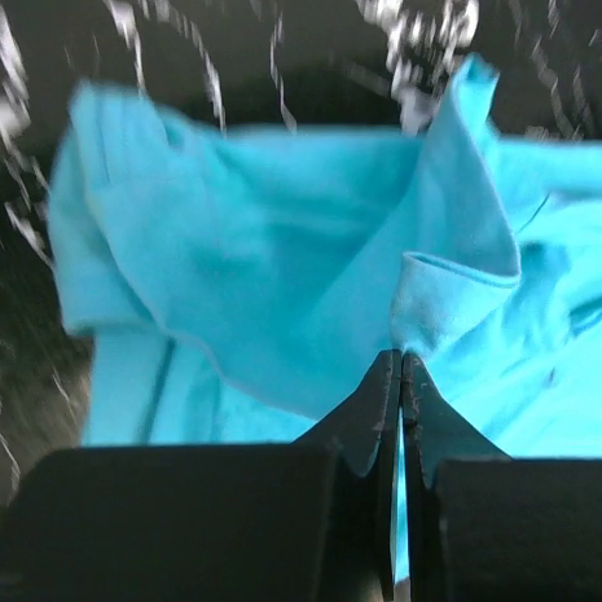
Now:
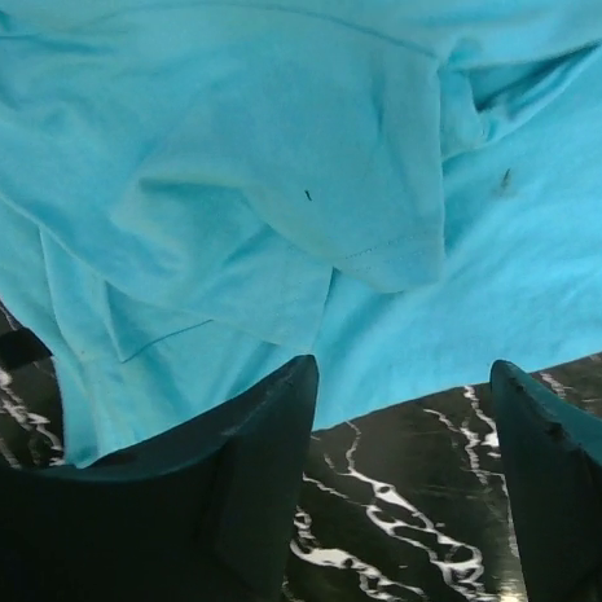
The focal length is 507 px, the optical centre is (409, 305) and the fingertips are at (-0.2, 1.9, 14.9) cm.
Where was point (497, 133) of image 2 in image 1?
[567, 343]
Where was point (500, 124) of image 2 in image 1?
[570, 336]
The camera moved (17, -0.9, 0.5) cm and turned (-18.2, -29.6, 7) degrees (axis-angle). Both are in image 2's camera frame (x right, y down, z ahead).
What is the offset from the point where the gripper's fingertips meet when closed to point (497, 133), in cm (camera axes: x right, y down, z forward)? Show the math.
Same point in image 1: (567, 343)
Lens distortion: small
Corrected for the turn = (567, 343) rotated by (18.2, 29.6, -7) degrees = (963, 106)
Parallax in x = 963 − 497 = 466 px
Pixels from centre = 963 − 409 = 554 px
Depth = (focal length × move right − pixels from centre × move ahead) ÷ parallax = (507 × 17 − 554 × 0.5) ÷ 466 = (8619 − 277) ÷ 466 = 8342 ÷ 466 = 17.9 cm
Right of the camera = (x − centre x) × depth ÷ focal length = (497 − 409) × 17.9 ÷ 507 = 3.1 cm
Down from the camera = (y − centre y) × depth ÷ focal length = (133 − 305) × 17.9 ÷ 507 = -6.1 cm
From the fingertips = (right, down, depth) − fingertips = (3.1, -6.1, 17.9) − (-0.2, 1.9, 14.9) = (3.3, -8.0, 3.0) cm
Is that point where the fingertips would close? no
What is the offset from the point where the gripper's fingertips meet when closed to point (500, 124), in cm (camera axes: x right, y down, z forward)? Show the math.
Same point in image 1: (570, 336)
Lens distortion: small
Corrected for the turn = (570, 336) rotated by (18.2, 29.6, -7) degrees = (971, 94)
Parallax in x = 971 − 500 = 471 px
Pixels from centre = 971 − 409 = 562 px
Depth = (focal length × move right − pixels from centre × move ahead) ÷ parallax = (507 × 17 − 562 × 0.5) ÷ 471 = (8619 − 281) ÷ 471 = 8338 ÷ 471 = 17.7 cm
Right of the camera = (x − centre x) × depth ÷ focal length = (500 − 409) × 17.7 ÷ 507 = 3.2 cm
Down from the camera = (y − centre y) × depth ÷ focal length = (124 − 305) × 17.7 ÷ 507 = -6.3 cm
From the fingertips = (right, down, depth) − fingertips = (3.2, -6.3, 17.7) − (-0.2, 1.9, 14.9) = (3.4, -8.2, 2.8) cm
Is that point where the fingertips would close? no
